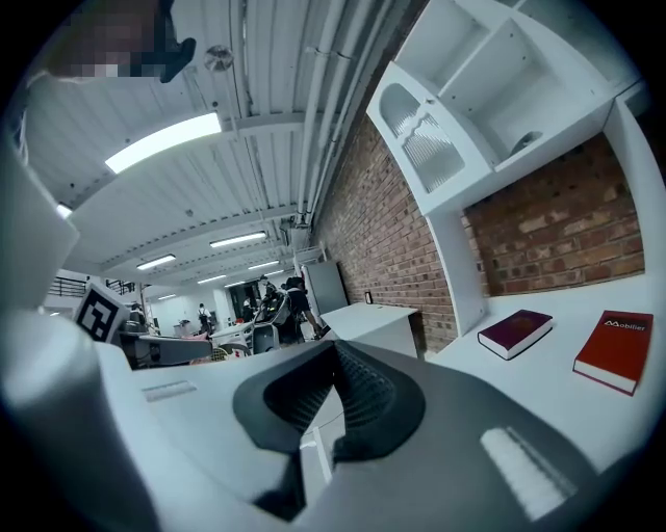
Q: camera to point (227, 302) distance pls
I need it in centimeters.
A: Looks like 394.6 cm.
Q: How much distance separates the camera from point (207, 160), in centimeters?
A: Around 137.4 cm.
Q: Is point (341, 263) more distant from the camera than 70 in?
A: Yes.
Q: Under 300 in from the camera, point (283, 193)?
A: Yes.
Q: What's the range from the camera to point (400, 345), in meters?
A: The depth is 1.005 m.
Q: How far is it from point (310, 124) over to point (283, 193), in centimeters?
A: approx 165.0 cm
